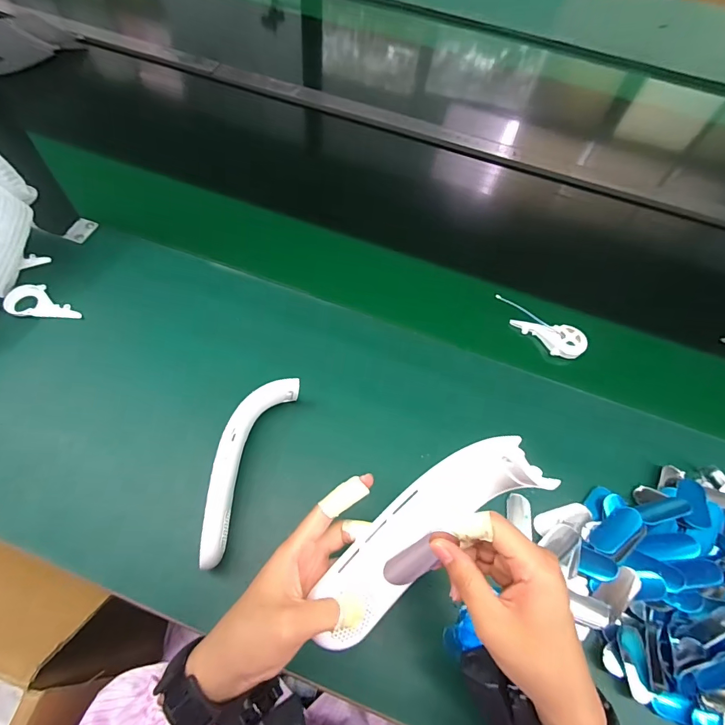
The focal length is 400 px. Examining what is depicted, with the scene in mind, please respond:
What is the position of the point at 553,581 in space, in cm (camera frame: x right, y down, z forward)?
(10.9, 12.9, 22.8)

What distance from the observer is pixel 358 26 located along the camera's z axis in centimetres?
137.5

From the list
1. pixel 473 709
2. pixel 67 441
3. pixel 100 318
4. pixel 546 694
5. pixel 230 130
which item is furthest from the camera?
pixel 230 130

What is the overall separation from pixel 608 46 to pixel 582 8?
21.4 centimetres

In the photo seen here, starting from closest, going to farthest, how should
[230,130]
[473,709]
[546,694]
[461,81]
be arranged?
[546,694], [473,709], [461,81], [230,130]

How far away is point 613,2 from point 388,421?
97.84 inches

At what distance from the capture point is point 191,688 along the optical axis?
0.765 feet

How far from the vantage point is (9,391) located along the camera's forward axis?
430 mm

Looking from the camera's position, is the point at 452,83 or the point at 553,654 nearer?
the point at 553,654

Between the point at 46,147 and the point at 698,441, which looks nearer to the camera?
the point at 698,441

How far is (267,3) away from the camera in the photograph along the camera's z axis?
1.16 m

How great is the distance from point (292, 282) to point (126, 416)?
13.91 inches

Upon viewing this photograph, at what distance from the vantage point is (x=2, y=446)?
402mm

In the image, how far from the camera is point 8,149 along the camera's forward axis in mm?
455

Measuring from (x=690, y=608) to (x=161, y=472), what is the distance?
51.4 cm

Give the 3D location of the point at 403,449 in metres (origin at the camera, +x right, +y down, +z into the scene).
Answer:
(0.046, 0.104, 0.462)

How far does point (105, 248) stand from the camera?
21.75 inches

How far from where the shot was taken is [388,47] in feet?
4.67

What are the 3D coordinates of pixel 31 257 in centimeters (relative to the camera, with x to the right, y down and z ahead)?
(-43.0, -13.1, 51.4)

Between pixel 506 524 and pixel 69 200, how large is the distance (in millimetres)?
659

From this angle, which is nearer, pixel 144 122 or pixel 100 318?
pixel 100 318

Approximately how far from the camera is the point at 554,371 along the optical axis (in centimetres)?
55.0

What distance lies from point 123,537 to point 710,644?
1.767 feet
